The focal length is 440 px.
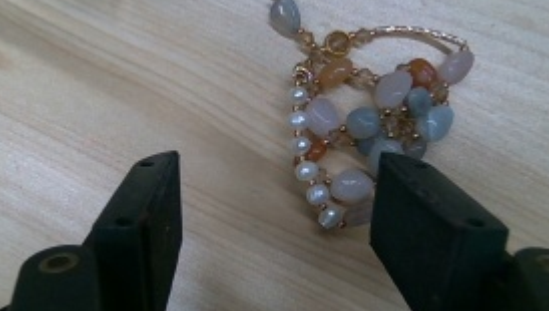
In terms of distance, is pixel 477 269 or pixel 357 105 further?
pixel 357 105

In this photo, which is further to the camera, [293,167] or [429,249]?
[293,167]

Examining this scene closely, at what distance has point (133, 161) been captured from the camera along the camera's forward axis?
12.7 cm

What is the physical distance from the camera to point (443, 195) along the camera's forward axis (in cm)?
8.1

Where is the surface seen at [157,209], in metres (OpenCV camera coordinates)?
(-0.021, 0.010, 0.077)

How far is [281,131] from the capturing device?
0.418ft

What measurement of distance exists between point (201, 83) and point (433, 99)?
6.6 centimetres

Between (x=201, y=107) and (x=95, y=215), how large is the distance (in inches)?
1.78

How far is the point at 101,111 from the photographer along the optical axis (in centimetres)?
12.7

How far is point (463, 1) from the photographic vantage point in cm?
12.9

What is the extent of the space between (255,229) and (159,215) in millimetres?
51

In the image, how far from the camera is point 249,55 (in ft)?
0.42

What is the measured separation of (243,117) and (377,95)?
0.04 m

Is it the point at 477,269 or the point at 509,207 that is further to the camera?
the point at 509,207

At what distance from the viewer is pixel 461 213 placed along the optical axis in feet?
0.24

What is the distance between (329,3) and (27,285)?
0.11 metres

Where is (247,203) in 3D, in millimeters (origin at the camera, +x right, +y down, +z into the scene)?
(-8, 14, 127)

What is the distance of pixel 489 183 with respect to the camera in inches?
5.03

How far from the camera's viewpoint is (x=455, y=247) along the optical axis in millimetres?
71

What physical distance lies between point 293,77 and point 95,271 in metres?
0.08

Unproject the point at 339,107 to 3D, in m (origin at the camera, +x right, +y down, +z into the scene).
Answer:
(0.018, -0.014, 0.127)
